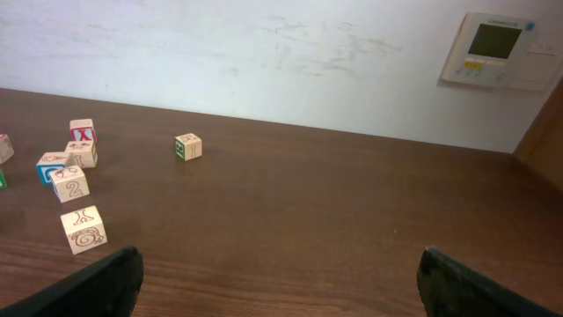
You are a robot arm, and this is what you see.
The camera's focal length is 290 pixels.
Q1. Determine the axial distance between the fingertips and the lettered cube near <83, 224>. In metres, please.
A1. around 0.148 metres

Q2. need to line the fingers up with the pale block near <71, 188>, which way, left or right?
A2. left

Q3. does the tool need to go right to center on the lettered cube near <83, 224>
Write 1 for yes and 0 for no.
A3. 0

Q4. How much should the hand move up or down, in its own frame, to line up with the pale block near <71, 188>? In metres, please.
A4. down 0.102 metres

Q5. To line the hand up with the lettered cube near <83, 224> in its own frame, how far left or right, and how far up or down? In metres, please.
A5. left 0.190 metres, then down 0.101 metres

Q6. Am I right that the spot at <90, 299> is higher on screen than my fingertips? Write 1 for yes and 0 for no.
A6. 0

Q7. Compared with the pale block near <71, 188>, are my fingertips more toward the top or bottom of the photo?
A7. bottom

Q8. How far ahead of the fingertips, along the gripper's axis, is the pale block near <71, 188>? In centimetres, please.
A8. around 21.6 centimetres

